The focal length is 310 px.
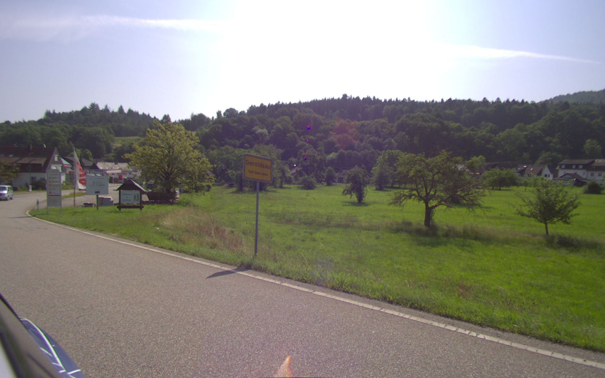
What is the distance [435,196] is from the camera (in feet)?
82.2

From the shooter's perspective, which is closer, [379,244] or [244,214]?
[379,244]

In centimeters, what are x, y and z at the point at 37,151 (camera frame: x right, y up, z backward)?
(-6602, 911, -7964)

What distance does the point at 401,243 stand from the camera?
21568 mm

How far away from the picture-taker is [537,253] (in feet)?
62.6

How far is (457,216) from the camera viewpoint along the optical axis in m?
35.0

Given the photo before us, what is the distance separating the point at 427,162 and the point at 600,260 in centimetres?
1221

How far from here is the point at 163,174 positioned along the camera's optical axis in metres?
41.6

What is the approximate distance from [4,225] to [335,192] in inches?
2622

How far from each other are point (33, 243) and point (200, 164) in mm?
31905

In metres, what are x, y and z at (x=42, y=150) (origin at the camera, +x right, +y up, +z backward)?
(-64.90, 9.29, -79.91)

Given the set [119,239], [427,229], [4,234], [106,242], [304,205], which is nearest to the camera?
[106,242]

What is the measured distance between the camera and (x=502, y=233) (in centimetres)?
2416

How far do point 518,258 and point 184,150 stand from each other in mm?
35795

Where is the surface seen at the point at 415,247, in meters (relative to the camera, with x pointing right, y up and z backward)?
(7.66, -3.73, -20.42)

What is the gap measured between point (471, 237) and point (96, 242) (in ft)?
78.1

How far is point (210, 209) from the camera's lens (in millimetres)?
39137

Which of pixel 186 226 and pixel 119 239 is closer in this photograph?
pixel 119 239

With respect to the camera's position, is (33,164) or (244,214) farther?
(33,164)

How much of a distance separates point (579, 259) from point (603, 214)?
29.0m

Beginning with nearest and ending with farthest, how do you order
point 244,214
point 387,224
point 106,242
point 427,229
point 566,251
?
point 106,242 < point 566,251 < point 427,229 < point 387,224 < point 244,214

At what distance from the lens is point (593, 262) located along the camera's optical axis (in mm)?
16974

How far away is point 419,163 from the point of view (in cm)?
2573
